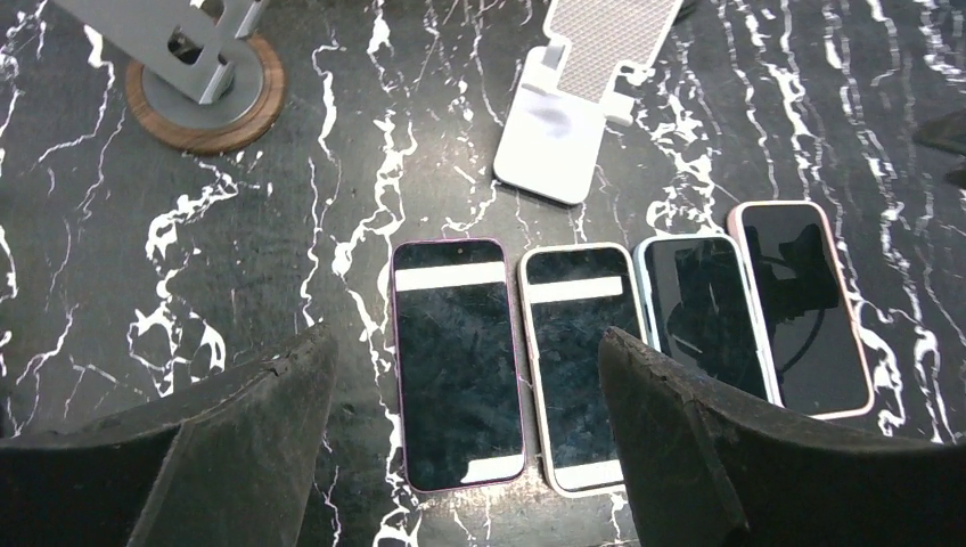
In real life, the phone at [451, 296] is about 5.7 inches long.
